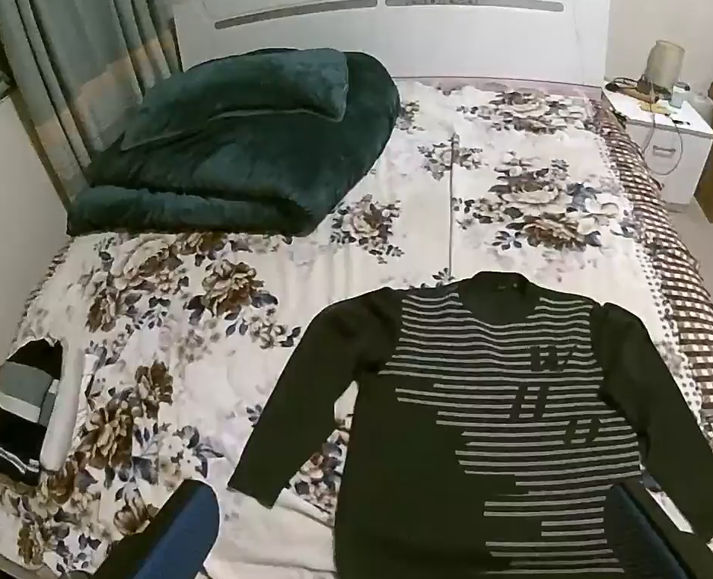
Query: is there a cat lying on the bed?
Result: no, there's no cat on the bed.
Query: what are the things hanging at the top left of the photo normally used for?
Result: they're curtains, used to block light and give privacy.
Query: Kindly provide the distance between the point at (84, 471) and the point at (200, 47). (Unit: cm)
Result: 178.2 cm
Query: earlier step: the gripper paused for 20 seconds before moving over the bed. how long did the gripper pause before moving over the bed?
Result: 20 seconds
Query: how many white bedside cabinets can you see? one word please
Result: one
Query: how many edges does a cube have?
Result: twelve edges
